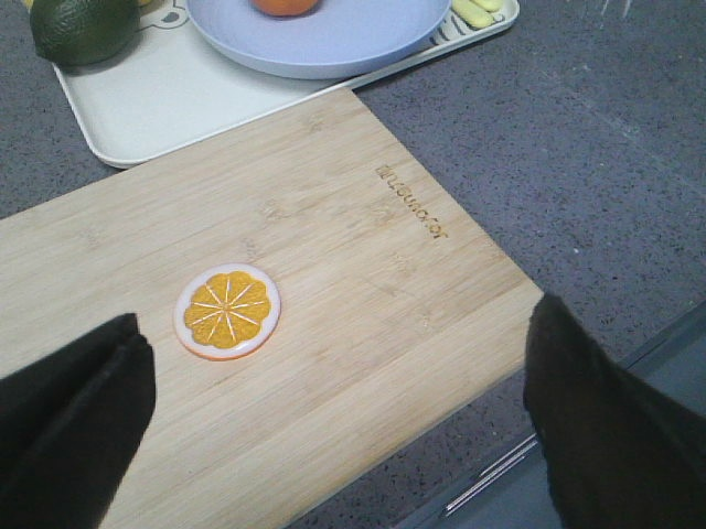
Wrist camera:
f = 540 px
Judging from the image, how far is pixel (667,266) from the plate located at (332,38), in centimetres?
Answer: 31.9 centimetres
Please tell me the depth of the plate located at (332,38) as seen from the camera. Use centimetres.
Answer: 47.5 centimetres
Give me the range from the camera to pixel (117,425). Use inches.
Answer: 3.5 inches
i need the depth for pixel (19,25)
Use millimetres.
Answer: 487 millimetres
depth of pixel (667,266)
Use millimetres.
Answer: 332 millimetres
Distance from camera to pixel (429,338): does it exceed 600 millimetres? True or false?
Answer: false
